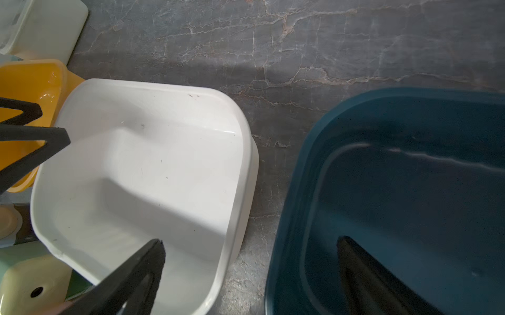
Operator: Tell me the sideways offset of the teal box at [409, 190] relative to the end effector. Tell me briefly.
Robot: Looks like 123 millimeters right.
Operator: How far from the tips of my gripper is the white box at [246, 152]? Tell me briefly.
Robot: It's 56 millimeters.
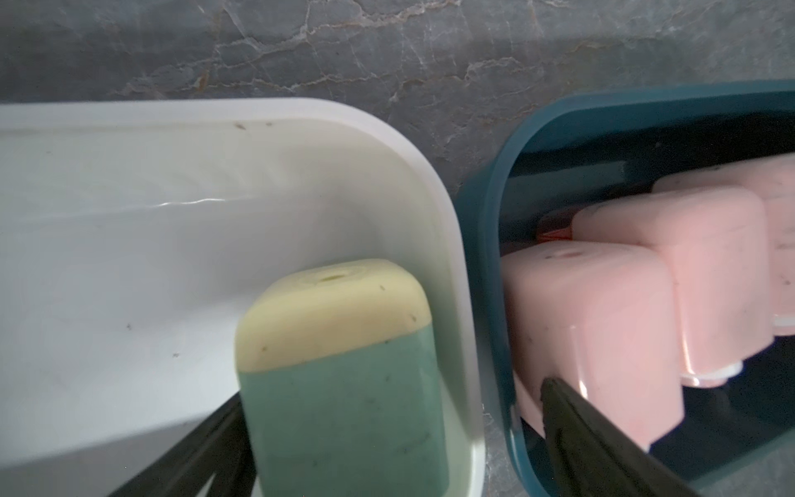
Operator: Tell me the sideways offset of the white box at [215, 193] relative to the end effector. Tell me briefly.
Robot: Looks like 88 millimeters left.
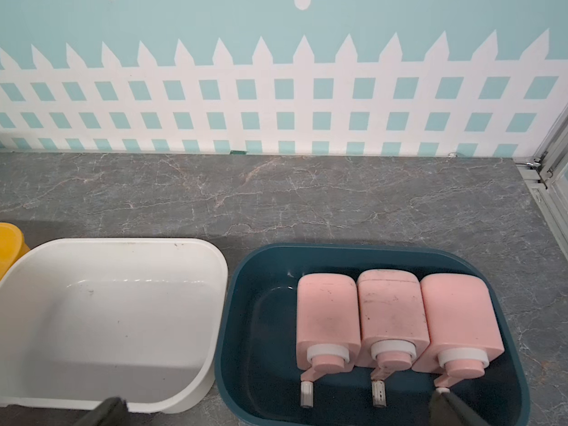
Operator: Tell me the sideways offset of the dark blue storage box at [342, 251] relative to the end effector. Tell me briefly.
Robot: Looks like 67 millimeters right.
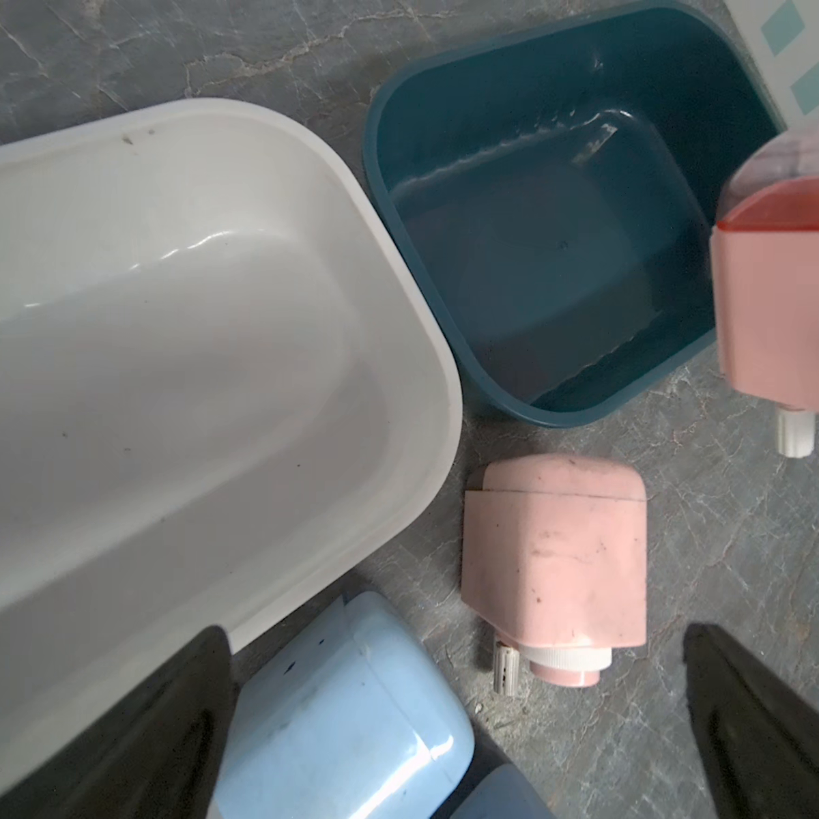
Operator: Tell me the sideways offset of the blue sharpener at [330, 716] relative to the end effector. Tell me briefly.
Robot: Looks like 35 millimeters left.
